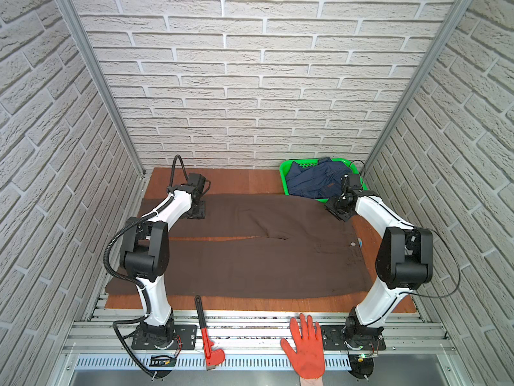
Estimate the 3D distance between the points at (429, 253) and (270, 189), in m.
0.746
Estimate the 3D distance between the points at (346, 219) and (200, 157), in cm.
75.5
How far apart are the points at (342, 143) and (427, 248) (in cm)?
76.0
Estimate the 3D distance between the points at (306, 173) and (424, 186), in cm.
47.1
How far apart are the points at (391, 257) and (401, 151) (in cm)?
69.0
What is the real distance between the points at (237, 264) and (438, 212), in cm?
73.4
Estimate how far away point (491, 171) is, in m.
0.630
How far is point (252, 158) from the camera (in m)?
1.222
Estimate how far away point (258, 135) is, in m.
1.117
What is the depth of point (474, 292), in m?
0.677
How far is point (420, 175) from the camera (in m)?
0.891
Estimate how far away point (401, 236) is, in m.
0.506
